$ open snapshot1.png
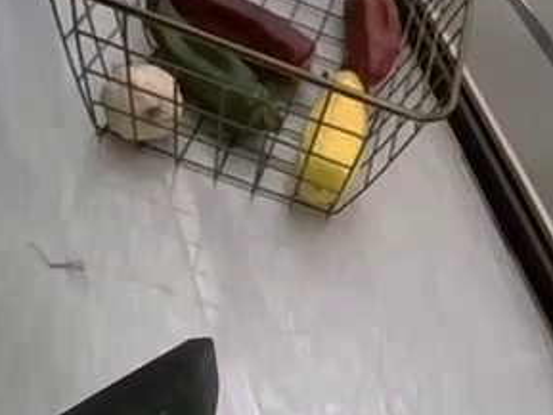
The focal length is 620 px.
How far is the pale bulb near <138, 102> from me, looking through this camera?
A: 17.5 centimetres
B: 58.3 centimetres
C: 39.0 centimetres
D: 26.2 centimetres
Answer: C: 39.0 centimetres
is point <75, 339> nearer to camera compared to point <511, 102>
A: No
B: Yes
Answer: B: Yes
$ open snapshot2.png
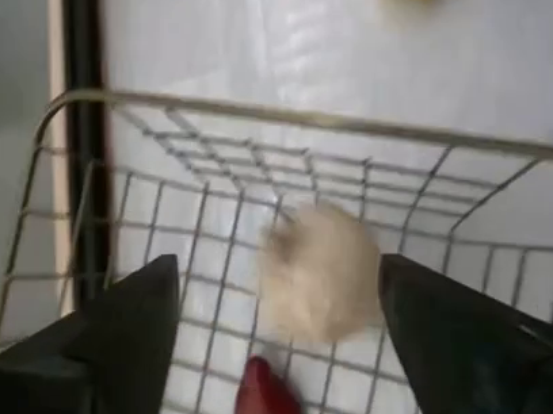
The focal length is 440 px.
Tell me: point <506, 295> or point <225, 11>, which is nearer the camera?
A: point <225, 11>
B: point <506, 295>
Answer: B: point <506, 295>
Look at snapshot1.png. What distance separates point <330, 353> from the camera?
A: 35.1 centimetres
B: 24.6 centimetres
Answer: A: 35.1 centimetres
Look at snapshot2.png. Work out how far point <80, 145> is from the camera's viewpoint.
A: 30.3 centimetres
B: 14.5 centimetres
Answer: A: 30.3 centimetres
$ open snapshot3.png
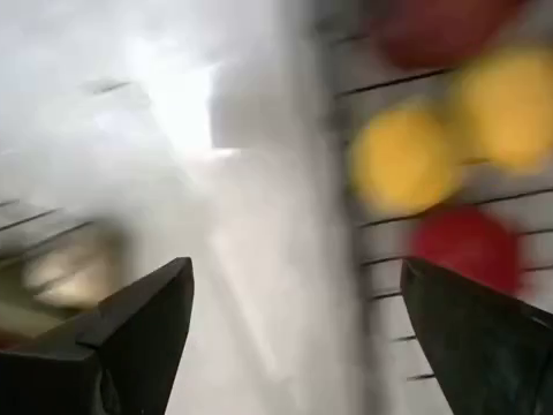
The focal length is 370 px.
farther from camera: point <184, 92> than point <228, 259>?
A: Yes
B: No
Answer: B: No
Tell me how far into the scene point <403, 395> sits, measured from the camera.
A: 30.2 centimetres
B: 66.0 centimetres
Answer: A: 30.2 centimetres
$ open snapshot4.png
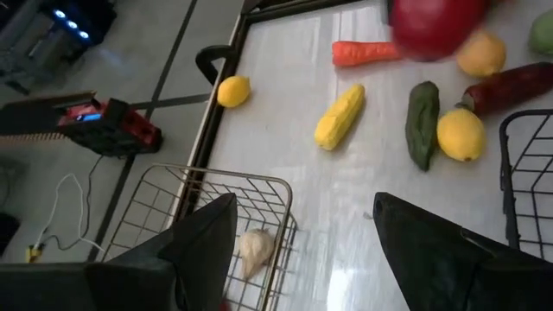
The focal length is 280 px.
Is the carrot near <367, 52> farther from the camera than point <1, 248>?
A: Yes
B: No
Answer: B: No
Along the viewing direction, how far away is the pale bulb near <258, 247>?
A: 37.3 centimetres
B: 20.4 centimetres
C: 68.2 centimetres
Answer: A: 37.3 centimetres
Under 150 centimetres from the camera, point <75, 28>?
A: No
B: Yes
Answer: A: No
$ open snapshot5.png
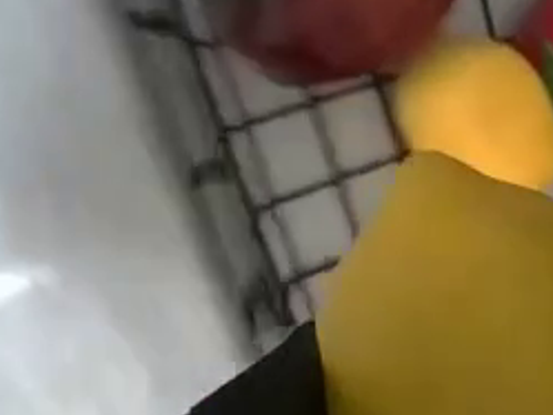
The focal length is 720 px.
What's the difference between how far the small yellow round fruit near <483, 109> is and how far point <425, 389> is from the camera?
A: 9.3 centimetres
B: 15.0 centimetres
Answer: B: 15.0 centimetres
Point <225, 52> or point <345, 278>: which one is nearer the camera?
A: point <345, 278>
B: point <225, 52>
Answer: A: point <345, 278>
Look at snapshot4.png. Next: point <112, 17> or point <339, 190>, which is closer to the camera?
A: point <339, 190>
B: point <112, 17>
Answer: A: point <339, 190>
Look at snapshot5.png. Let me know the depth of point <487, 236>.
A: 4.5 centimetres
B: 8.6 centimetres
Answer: B: 8.6 centimetres
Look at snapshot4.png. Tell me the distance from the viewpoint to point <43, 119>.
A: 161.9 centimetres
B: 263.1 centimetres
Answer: B: 263.1 centimetres
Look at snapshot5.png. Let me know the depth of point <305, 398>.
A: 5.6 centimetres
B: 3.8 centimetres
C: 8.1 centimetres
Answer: C: 8.1 centimetres
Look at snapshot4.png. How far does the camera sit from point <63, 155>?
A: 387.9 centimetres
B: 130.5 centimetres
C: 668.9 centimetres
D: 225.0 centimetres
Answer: D: 225.0 centimetres
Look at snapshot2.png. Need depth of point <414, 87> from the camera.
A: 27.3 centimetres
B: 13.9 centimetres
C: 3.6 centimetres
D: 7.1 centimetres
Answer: A: 27.3 centimetres
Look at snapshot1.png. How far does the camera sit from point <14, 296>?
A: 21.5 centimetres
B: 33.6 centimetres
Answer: B: 33.6 centimetres
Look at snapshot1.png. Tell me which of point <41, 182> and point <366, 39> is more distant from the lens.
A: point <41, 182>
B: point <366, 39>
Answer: B: point <366, 39>
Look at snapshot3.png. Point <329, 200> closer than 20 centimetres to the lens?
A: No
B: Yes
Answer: A: No
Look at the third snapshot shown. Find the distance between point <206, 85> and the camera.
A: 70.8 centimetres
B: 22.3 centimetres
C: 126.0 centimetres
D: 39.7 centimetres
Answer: B: 22.3 centimetres
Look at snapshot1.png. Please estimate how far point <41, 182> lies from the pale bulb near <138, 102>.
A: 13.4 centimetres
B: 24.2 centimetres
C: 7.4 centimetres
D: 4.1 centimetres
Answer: C: 7.4 centimetres
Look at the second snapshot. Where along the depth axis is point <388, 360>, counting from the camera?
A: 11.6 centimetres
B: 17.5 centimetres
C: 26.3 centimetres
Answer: C: 26.3 centimetres
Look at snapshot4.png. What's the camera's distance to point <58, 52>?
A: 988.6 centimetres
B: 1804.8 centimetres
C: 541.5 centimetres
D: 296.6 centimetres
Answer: D: 296.6 centimetres
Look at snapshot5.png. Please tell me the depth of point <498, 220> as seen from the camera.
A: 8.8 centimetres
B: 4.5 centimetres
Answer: A: 8.8 centimetres
